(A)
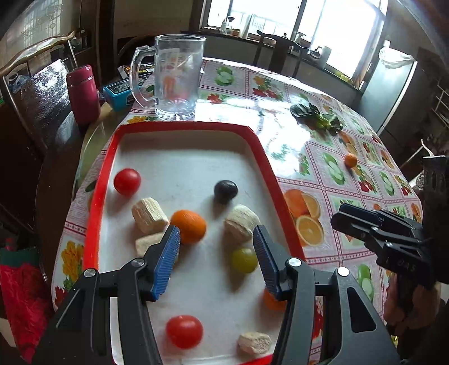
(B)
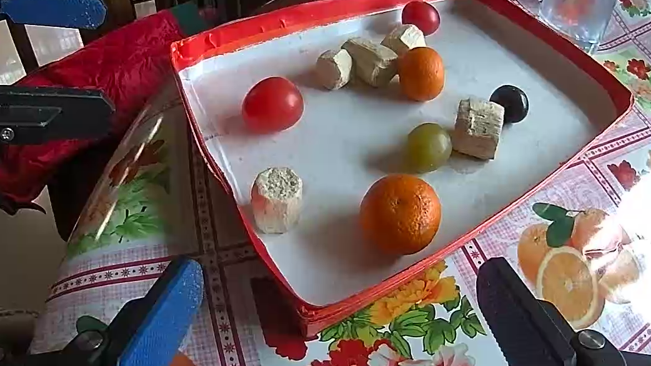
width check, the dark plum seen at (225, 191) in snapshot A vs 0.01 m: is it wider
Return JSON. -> {"answer": true}
